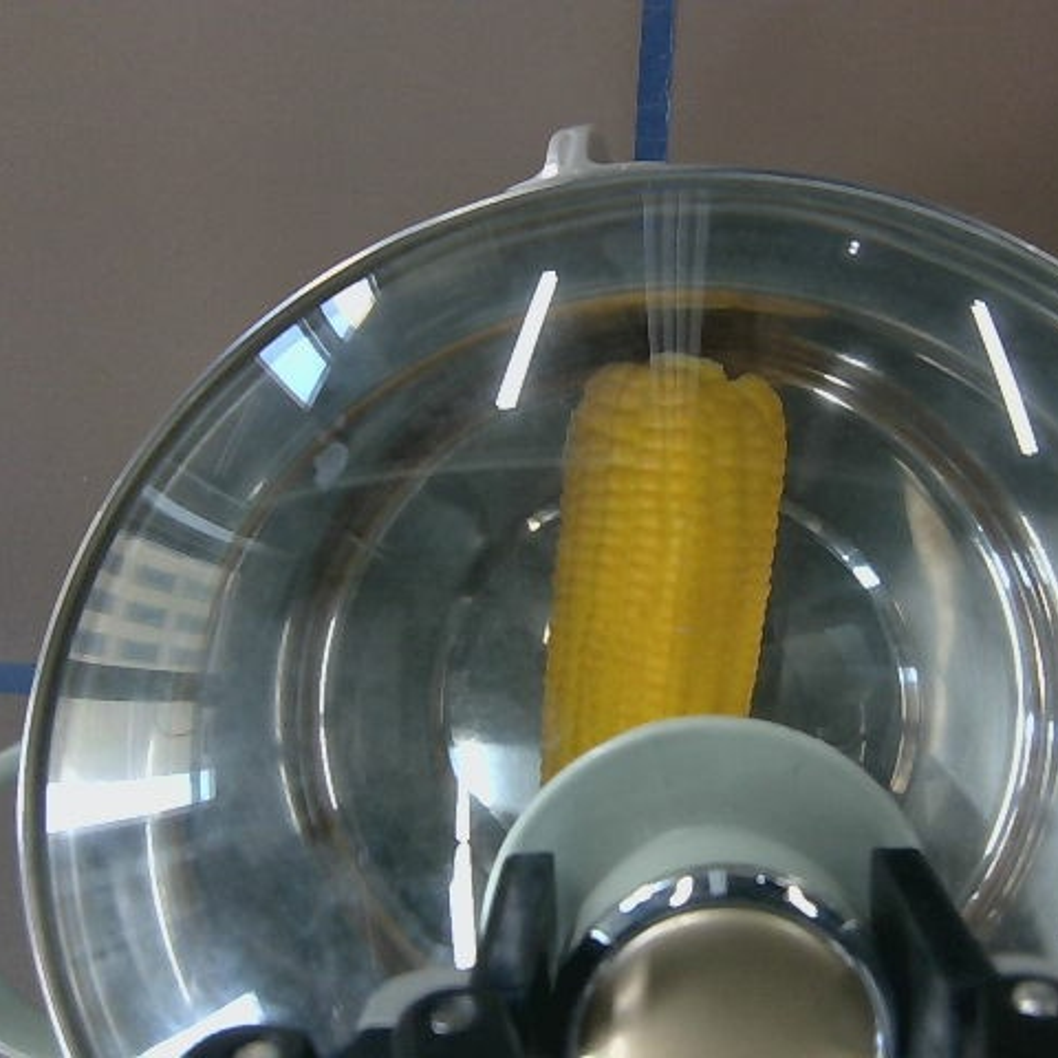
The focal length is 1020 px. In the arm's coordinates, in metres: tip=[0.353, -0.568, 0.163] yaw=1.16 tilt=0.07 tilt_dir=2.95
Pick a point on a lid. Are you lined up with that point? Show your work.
Lid: pixel (1050, 605)
Spot straight below the gripper: (712, 905)
Gap right in the image ≈ 0.086 m
Gap up in the image ≈ 0.038 m
Image right, in the arm's axes = (cos(yaw), sin(yaw)) = (cos(1.16), sin(1.16)) = (0.399, 0.917)
Image up, in the arm's axes = (-sin(yaw), cos(yaw)) = (-0.917, 0.399)
Move = gap right × image right + gap up × image up = 0.086 × (0.399, 0.917) + 0.038 × (-0.917, 0.399) = (-0.001, 0.094) m
Goal = tip + move = (0.353, -0.568) + (-0.001, 0.094) = (0.352, -0.474) m
Length of the move = √((-0.001)² + 0.094²) = 0.094 m
Lined up (within 0.02 m)? 0.094 ≥ 0.02, so no
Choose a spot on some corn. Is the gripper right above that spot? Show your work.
Corn: pixel (677, 450)
Spot straight below the gripper: (712, 905)
Gap right in the image ≈ -0.003 m
Gap up in the image ≈ 0.075 m
Image right, in the arm's axes = (cos(yaw), sin(yaw)) = (cos(1.16), sin(1.16)) = (0.399, 0.917)
Image up, in the arm's axes = (-sin(yaw), cos(yaw)) = (-0.917, 0.399)
Move = gap right × image right + gap up × image up = -0.003 × (0.399, 0.917) + 0.075 × (-0.917, 0.399) = (-0.070, 0.027) m
Goal = tip + move = (0.353, -0.568) + (-0.070, 0.027) = (0.283, -0.541) m
Length of the move = √((-0.070)² + 0.027²) = 0.075 m
Lined up (within 0.02 m)? 0.075 ≥ 0.02, so no
